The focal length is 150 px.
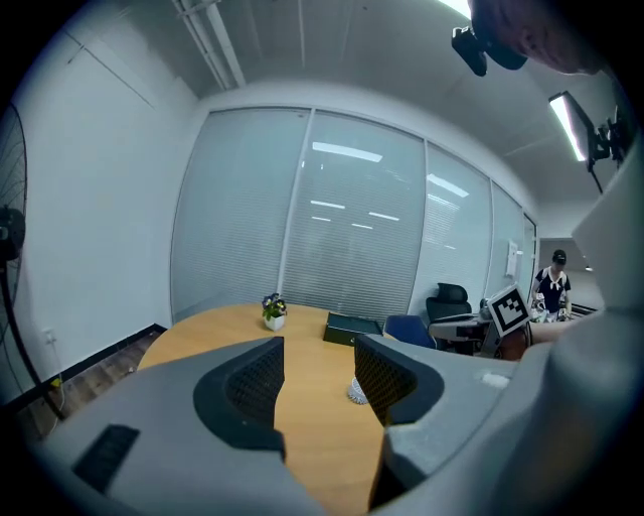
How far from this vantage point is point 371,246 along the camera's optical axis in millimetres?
1154

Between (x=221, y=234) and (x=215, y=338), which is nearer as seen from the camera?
(x=215, y=338)

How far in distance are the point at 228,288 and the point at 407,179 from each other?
176.9 cm

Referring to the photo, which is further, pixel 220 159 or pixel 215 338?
pixel 220 159

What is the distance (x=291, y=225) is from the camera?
1120mm

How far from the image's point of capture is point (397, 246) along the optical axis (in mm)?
1164

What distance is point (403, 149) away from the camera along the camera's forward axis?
3.719ft

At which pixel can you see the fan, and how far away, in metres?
[355, 391], 0.320 metres

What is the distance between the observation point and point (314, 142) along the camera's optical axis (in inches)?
43.25

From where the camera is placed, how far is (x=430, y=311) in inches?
41.64

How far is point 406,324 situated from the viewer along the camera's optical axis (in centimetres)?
84.3

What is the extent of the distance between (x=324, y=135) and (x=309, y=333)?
1460mm

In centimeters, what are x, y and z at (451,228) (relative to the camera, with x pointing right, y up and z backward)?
(124.3, 27.5, -118.3)

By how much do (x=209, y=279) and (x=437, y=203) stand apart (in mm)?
2125

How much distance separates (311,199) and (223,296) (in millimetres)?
1067

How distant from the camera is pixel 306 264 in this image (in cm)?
113.8

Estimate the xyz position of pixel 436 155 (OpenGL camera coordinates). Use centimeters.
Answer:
(116.0, 102.4, -114.9)

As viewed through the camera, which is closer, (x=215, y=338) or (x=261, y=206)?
(x=215, y=338)
